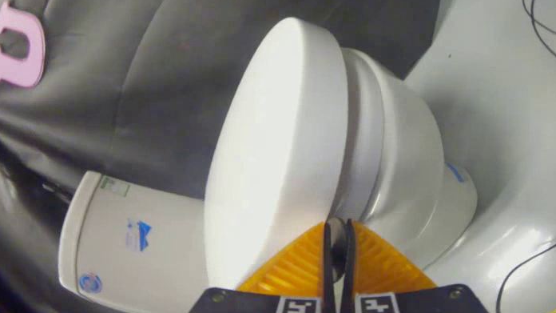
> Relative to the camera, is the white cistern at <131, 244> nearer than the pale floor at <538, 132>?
no
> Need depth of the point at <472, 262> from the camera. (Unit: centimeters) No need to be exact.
32 cm
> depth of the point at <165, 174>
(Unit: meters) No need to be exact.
0.85 m
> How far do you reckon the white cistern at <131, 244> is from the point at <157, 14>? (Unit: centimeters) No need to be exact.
55 cm
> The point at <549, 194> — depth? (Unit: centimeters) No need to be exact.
23 cm
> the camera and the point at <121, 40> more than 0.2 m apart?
yes
